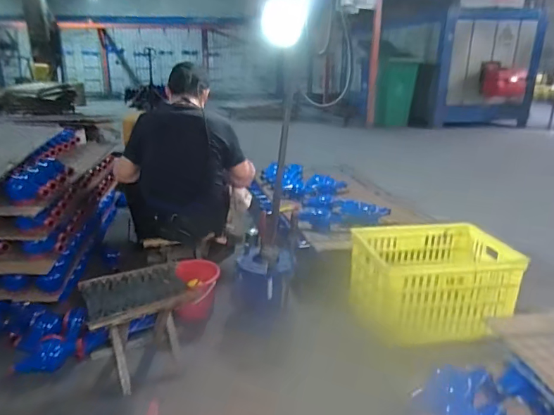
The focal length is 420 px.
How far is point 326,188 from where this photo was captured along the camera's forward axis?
2.222 meters

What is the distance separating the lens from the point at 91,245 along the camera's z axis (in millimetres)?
1814

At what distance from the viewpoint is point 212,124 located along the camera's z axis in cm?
152.6

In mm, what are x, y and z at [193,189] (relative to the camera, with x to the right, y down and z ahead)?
(-314, -68, 1560)

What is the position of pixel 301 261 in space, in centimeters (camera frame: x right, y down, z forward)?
(9.8, 21.6, 167.3)

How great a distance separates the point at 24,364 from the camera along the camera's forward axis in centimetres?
118.0

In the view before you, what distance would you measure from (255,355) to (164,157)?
794mm

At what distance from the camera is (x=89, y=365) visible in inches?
48.52

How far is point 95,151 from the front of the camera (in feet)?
6.808

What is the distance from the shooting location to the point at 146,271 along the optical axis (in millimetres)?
1288

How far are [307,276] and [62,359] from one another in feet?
2.943

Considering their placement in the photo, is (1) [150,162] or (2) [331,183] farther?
(2) [331,183]

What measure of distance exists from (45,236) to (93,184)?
0.535 m

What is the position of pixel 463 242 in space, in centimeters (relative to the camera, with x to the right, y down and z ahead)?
(71.7, 13.4, 162.4)

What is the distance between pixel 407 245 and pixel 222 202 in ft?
2.443

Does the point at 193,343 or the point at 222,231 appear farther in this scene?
the point at 222,231

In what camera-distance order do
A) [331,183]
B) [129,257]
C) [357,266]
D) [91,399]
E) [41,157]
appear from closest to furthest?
[91,399], [357,266], [41,157], [129,257], [331,183]

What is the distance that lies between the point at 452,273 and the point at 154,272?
0.934 m

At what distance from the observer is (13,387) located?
1.146m

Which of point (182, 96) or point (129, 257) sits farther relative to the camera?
point (129, 257)

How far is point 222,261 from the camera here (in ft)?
6.439

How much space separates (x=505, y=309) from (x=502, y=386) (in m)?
0.599

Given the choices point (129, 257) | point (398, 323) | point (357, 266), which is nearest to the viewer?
point (398, 323)
